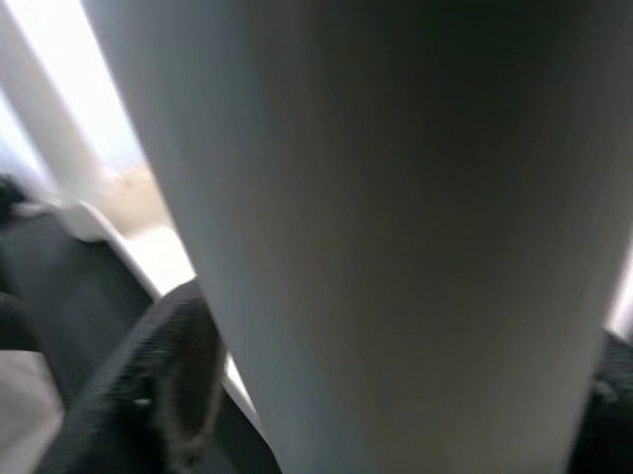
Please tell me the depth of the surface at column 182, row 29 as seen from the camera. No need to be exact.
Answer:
5 centimetres
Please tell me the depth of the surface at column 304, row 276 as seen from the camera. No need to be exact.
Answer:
6 centimetres
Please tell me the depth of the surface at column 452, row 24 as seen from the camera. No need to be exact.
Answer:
5 centimetres
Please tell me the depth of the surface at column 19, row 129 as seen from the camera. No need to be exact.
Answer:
26 centimetres
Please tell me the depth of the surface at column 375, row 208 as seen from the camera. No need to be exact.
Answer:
5 centimetres
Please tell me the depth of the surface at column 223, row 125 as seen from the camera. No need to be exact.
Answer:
5 centimetres
